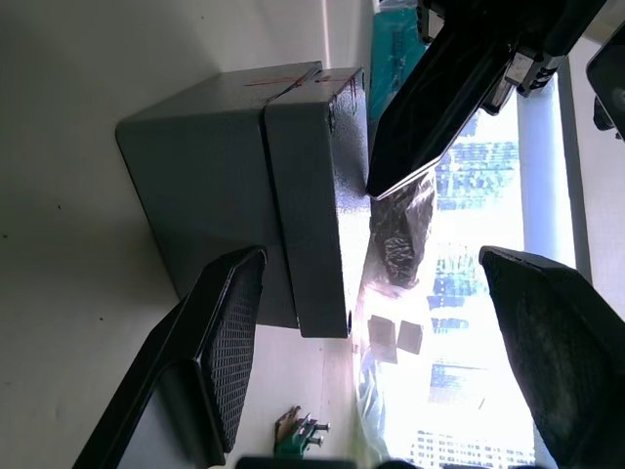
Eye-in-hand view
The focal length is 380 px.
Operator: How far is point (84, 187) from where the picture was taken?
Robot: 8.8 cm
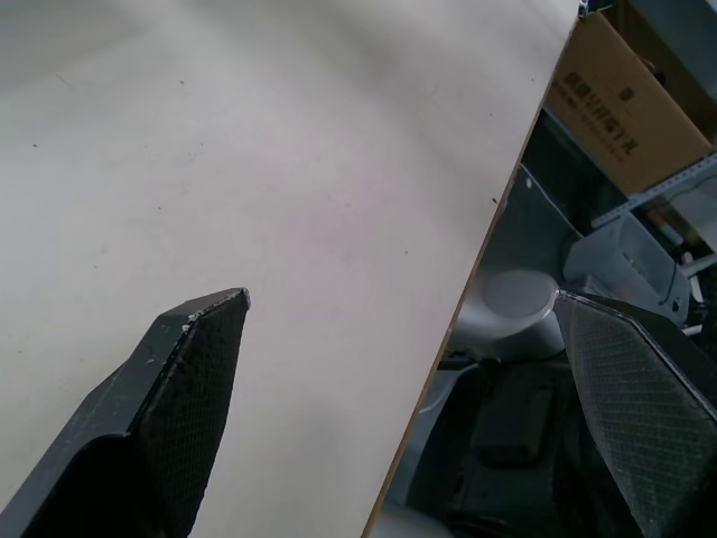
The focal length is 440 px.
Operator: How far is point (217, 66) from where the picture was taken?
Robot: 17.1 cm
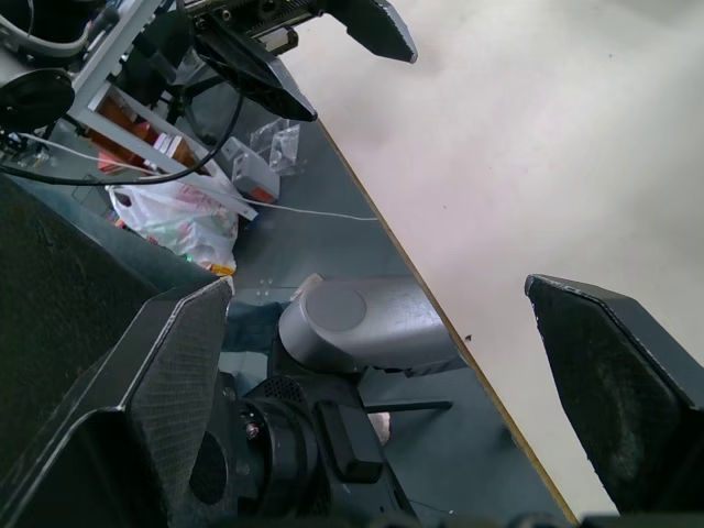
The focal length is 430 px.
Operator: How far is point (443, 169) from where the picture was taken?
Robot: 23.7 cm
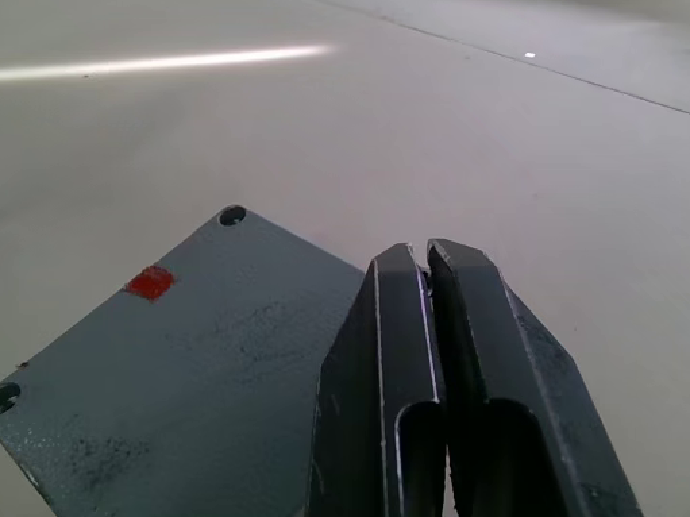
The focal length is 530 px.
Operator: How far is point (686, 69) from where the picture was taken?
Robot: 26.3 cm
